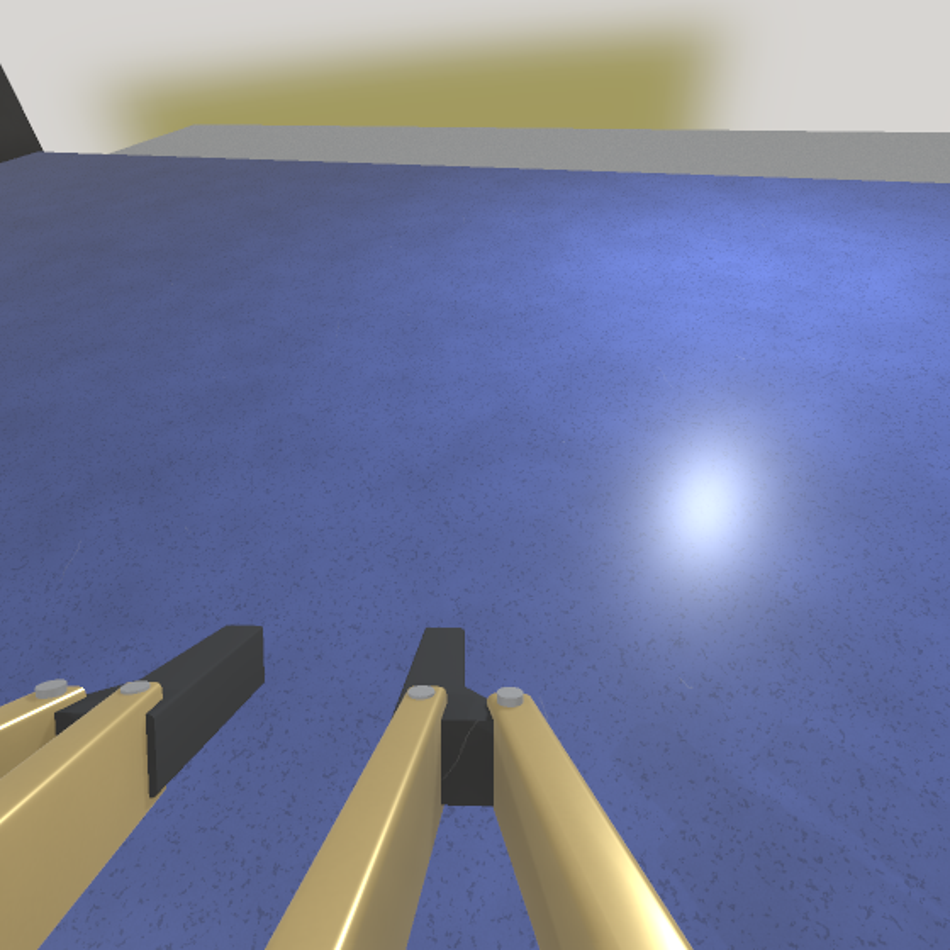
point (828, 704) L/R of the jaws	right
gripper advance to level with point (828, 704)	96mm
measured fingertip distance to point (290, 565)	181mm
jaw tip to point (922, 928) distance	198mm
